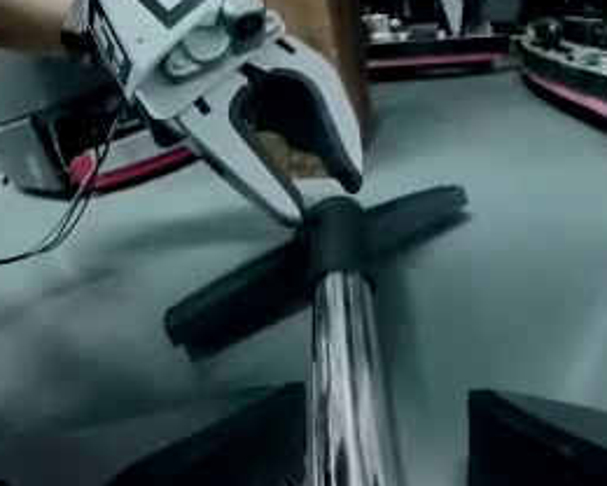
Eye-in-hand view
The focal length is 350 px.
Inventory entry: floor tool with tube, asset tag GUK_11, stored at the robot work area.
Q1. which one closer to camera, pixel column 178, row 309 or the spot at column 339, row 316?
A1. spot at column 339, row 316

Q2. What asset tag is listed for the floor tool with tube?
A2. GUK_11

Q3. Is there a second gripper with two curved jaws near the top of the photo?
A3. Yes, a white gripper with two curved jaws is near the top.

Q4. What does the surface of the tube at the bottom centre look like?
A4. Smooth and shiny, with streaky reflections

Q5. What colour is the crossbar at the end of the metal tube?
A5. Black or very dark grey

